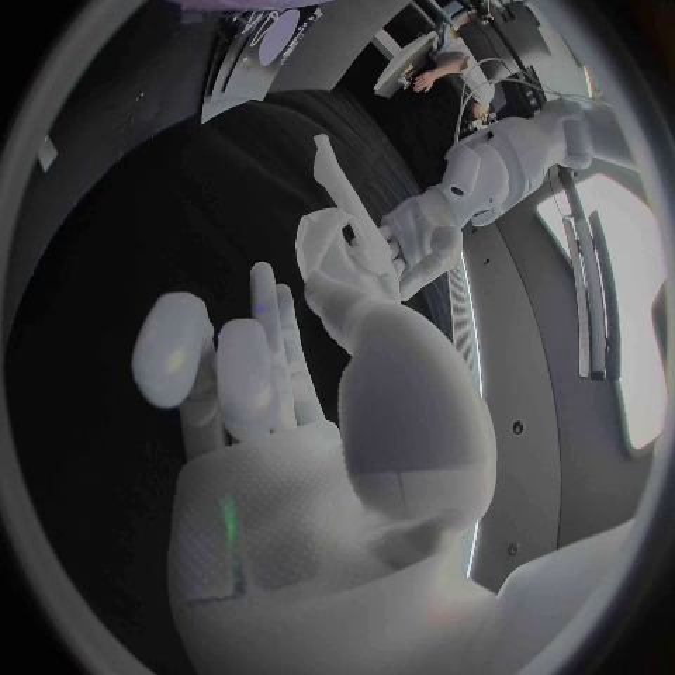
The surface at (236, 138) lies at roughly 506 mm from the camera.
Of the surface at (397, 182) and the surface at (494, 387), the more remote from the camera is the surface at (397, 182).
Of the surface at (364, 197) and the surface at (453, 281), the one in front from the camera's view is the surface at (364, 197).
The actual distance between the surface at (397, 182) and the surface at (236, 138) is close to 1455 mm.
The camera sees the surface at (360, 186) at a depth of 982 mm.
